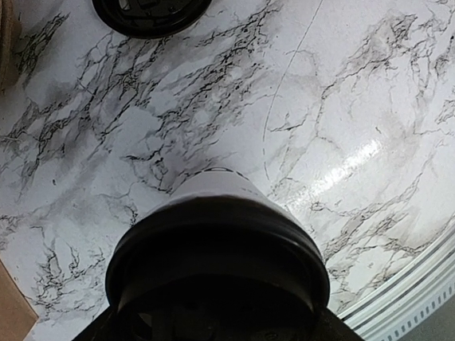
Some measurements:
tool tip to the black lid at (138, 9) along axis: 5.7in
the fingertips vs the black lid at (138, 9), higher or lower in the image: Lower
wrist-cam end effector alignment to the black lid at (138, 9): Left: 2.3in and up: 5.2in
